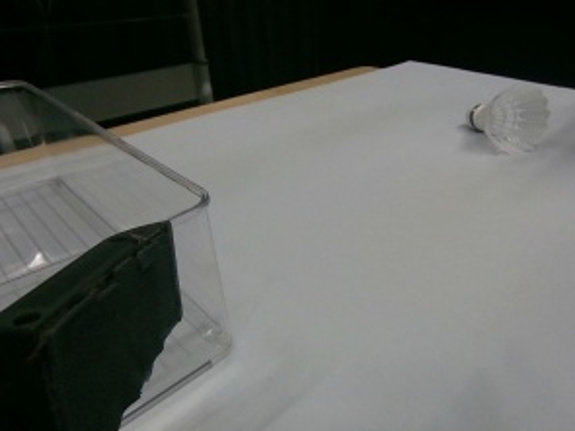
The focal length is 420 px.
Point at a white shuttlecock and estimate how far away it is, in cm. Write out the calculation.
Location: (511, 119)
Endpoints: (499, 95), (528, 150)
Span in pixels = sqrt((528 - 499)^2 + (150 - 95)^2) = 62 px
Real span ≈ 6.0 cm
Distance from the camera = focal length * real span / span in pixels = 420 * 6.0 / 62 = 40.6 cm
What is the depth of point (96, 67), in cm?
147.1
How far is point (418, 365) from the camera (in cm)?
18.6
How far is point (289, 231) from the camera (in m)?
0.273
